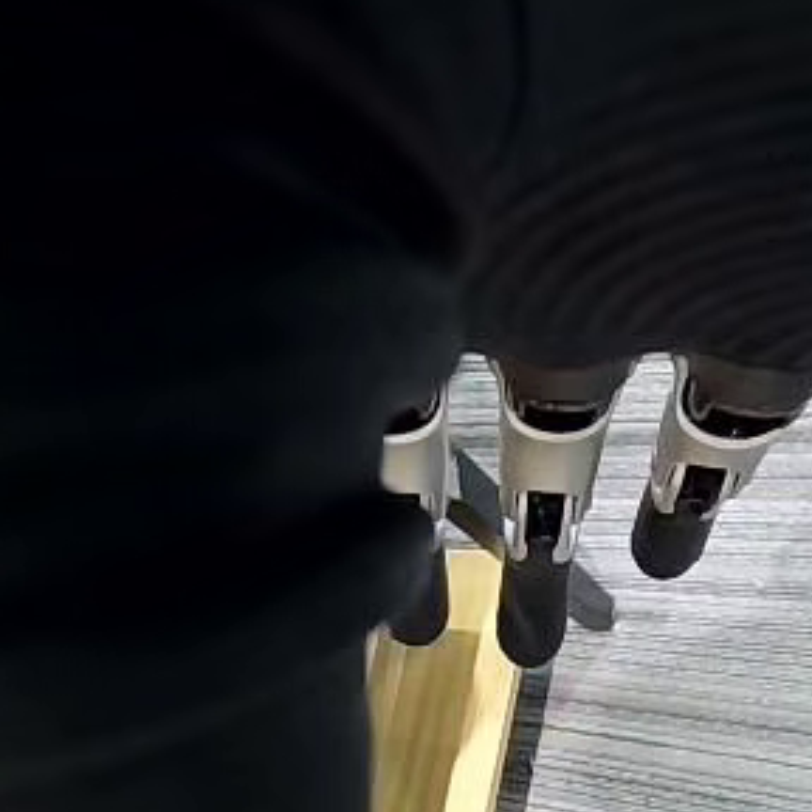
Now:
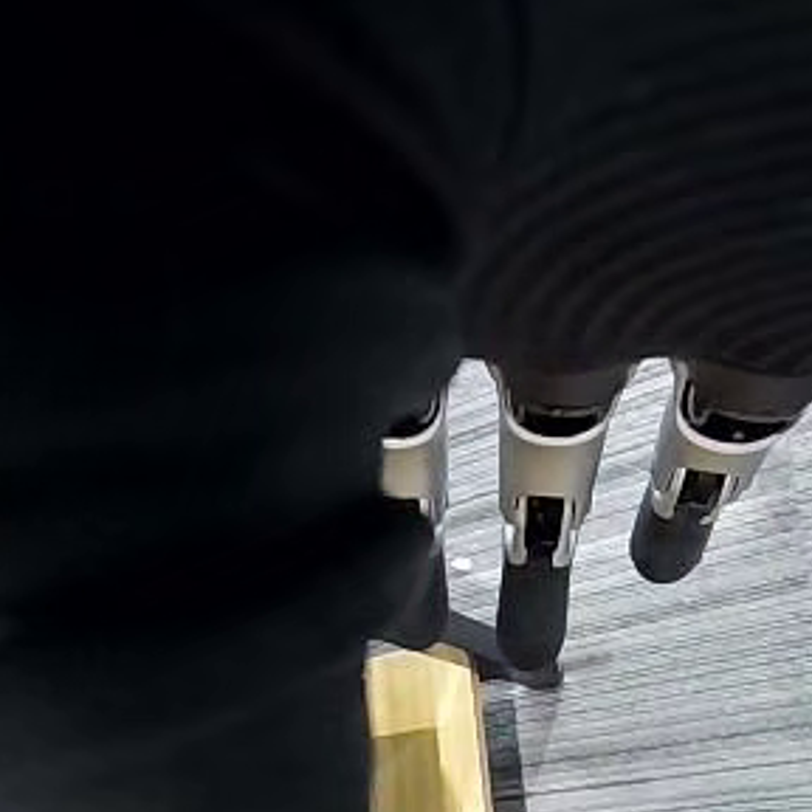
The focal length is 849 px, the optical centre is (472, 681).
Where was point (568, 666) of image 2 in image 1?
[619, 616]
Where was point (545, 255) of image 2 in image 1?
on the gripper
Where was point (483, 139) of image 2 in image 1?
on the gripper
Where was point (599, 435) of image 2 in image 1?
on the gripper
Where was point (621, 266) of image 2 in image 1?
on the gripper
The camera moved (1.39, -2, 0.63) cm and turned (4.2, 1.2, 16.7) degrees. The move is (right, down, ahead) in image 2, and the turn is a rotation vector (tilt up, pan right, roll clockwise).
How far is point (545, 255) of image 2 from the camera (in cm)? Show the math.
In image 1: it moves with the camera, so can't triangulate
Depth ≈ 6.5 cm
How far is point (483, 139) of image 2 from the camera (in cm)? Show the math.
In image 1: it moves with the camera, so can't triangulate
Depth ≈ 5.1 cm
